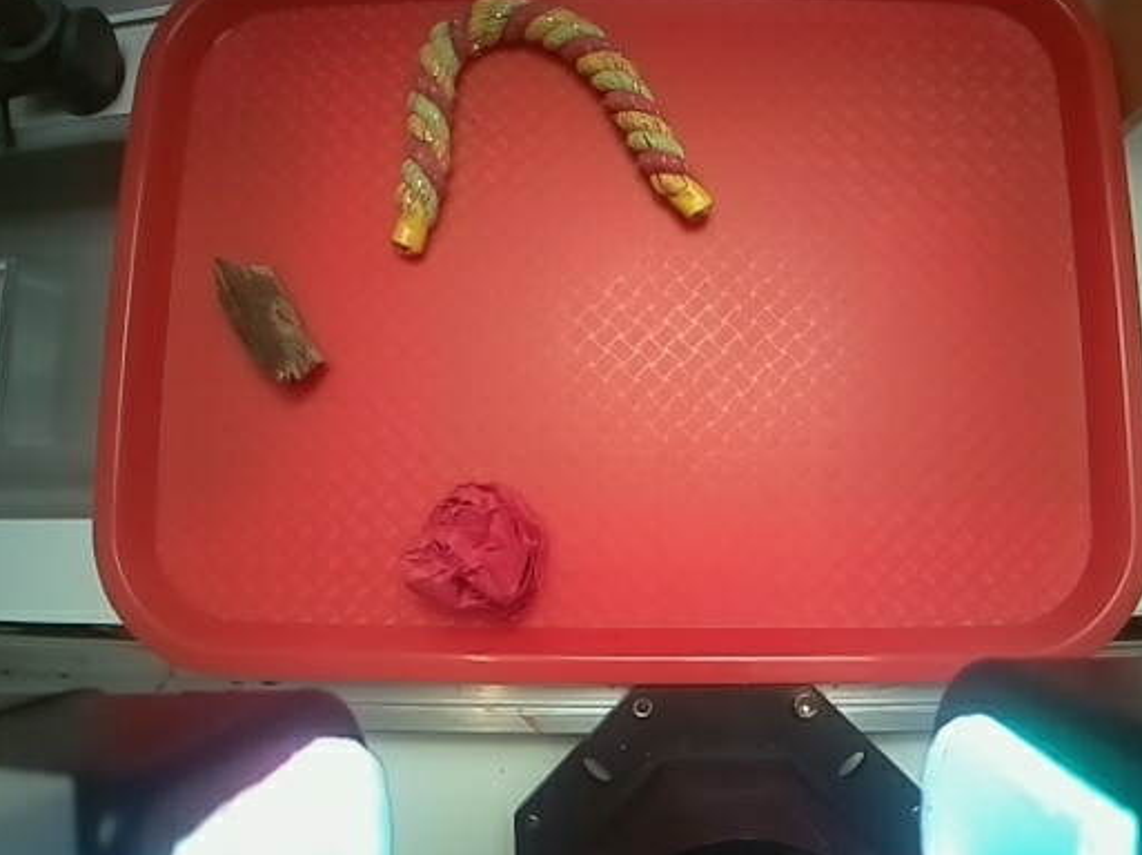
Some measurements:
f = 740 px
<question>What depth would a depth sensor at the camera report for the red tray? Round it. Reply in plain English.</question>
<answer>Looks like 11 inches.</answer>
<question>Not the length, the width: how wide is the wood chip? Round it. Reply in plain English.</question>
<answer>roughly 1 inch</answer>
<question>Depth estimate for the wood chip, please. Round it. Reply in plain English.</question>
<answer>I'd estimate 11 inches.</answer>
